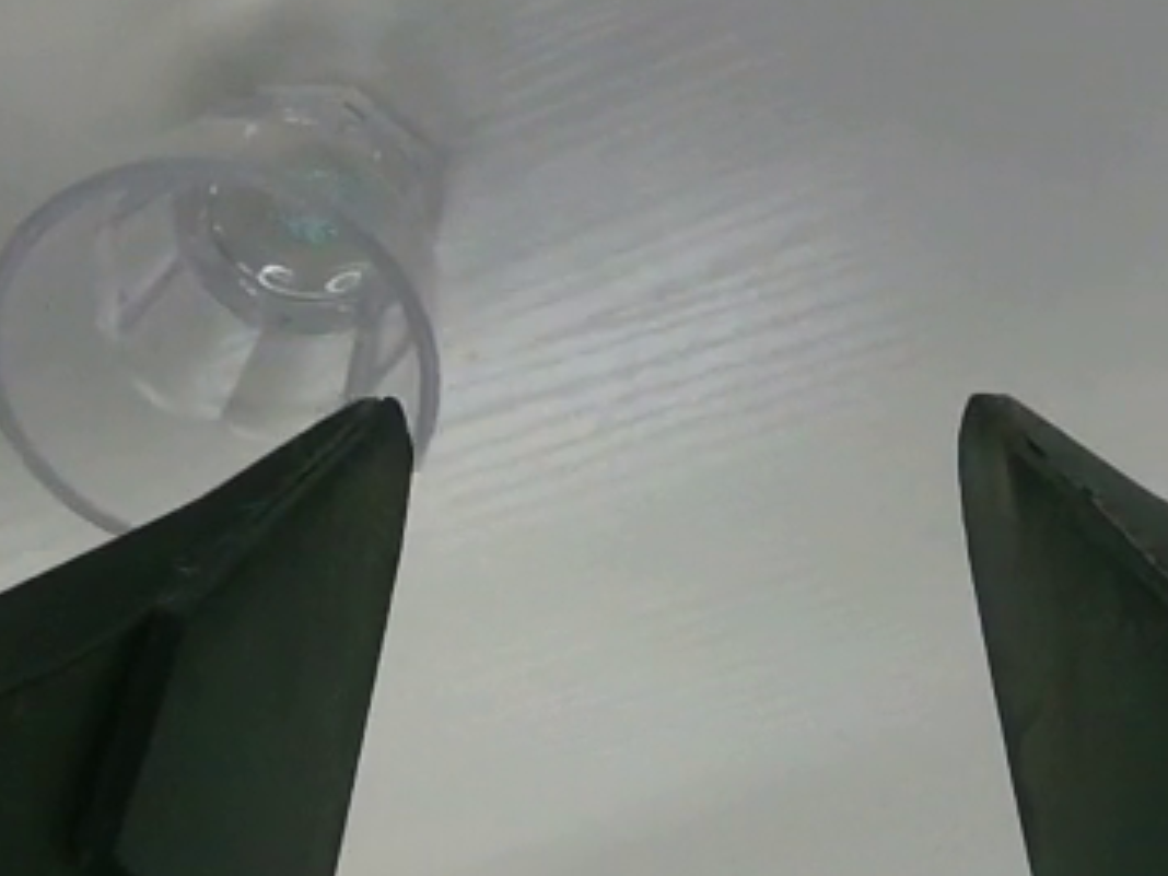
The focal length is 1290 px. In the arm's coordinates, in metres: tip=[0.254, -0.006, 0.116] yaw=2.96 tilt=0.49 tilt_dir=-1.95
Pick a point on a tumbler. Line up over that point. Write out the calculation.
Tumbler: at (218, 300)
Where the gripper would land: (626, 157)
Offset right in the picture: about -0.082 m
Offset up in the picture: about -0.028 m
Picture right, in the arm's axes = (cos(yaw), sin(yaw)) = (cos(2.96), sin(2.96)) = (-0.984, 0.181)
Picture up, in the arm's axes = (-sin(yaw), cos(yaw)) = (-0.181, -0.984)
Move = offset right * picture right + offset up * picture up = -0.082 * (-0.984, 0.181) + (-0.028) * (-0.181, -0.984) = (0.086, 0.013) m
Goal = tip + move = (0.254, -0.006) + (0.086, 0.013) = (0.340, 0.007) m
Length of the move = sqrt(0.086^2 + 0.013^2) = 0.087 m
Lined up before moving (within 0.02 m)? 0.087 >= 0.02, so no
